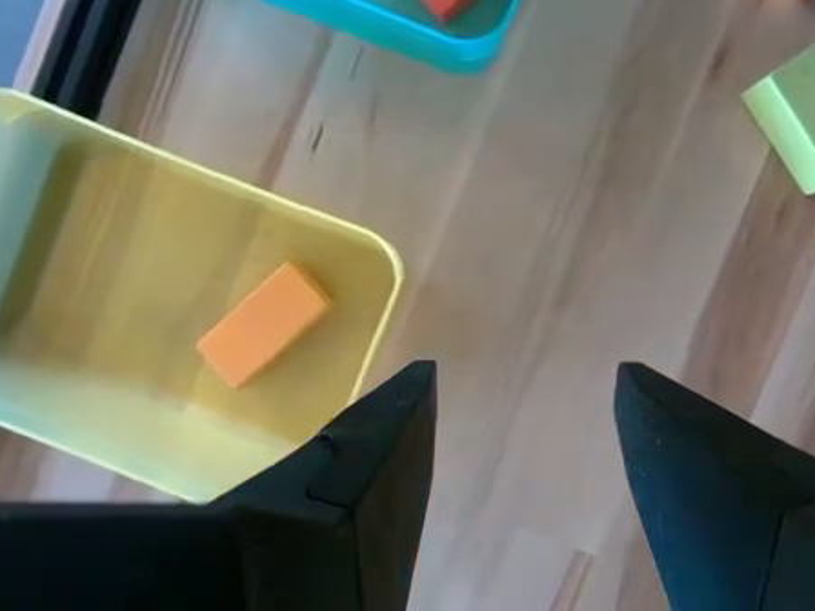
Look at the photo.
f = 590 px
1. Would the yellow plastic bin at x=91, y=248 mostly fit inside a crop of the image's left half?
Yes.
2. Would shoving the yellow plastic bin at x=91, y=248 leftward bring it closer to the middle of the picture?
No.
